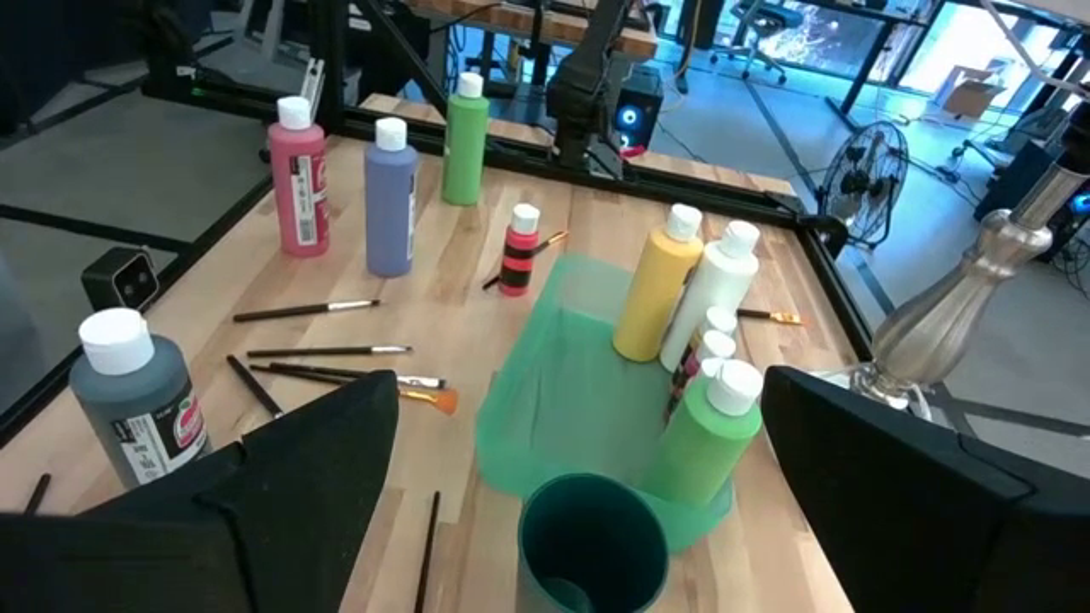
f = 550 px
Question: Suppose the pink paint bottle at pixel (297,137) is dragged straight away from the paintbrush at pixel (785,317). Which way does it move in the camera's view, left or right?
Options: right | left
Answer: left

Question: Of the paintbrush or the pink paint bottle at pixel (297,137), which would a right-moving sweep hit last?
Options: the paintbrush | the pink paint bottle
Answer: the paintbrush

